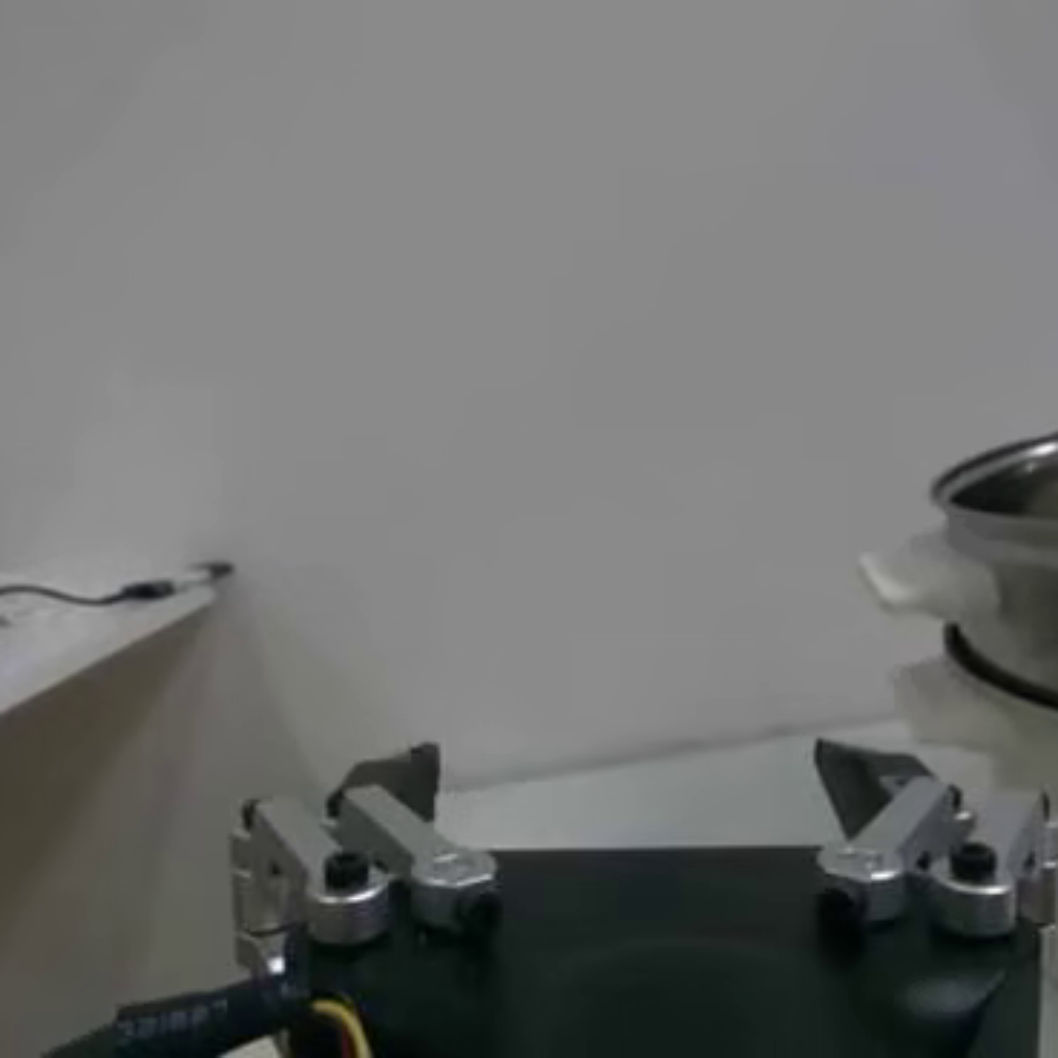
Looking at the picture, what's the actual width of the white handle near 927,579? ~4 cm
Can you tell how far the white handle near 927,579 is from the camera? ~39 cm
